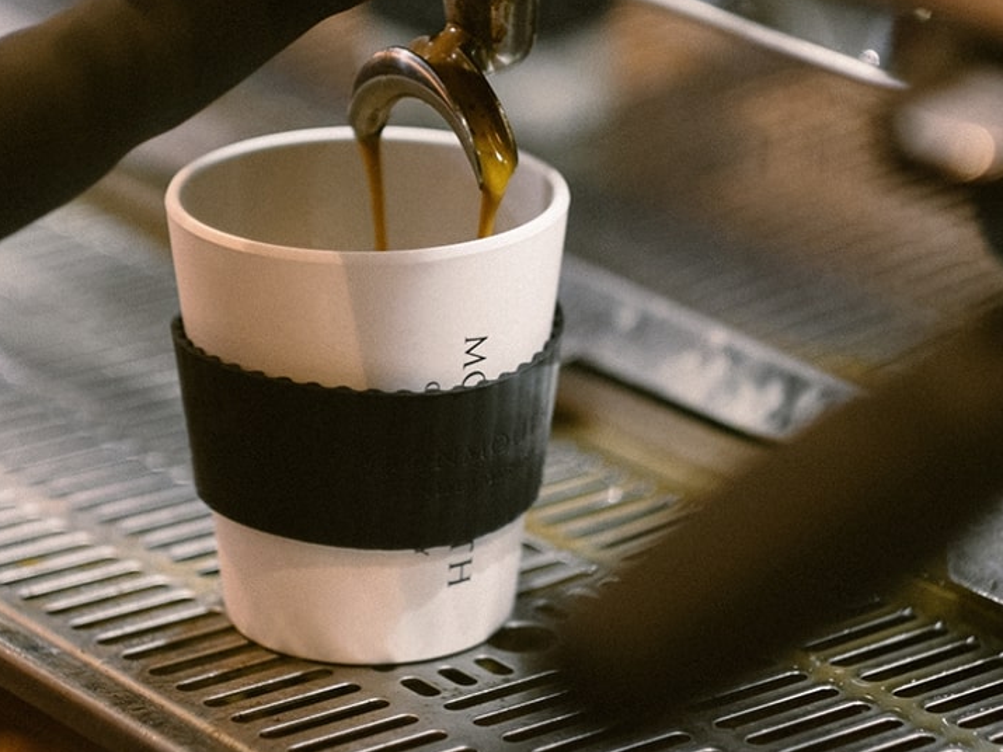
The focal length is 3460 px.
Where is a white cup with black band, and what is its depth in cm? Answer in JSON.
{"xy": [364, 389], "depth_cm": 65.2}
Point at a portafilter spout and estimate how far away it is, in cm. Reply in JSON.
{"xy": [483, 17], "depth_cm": 64.2}
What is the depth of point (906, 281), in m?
0.774
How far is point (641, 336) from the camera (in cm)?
78.3
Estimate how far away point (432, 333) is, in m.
0.650
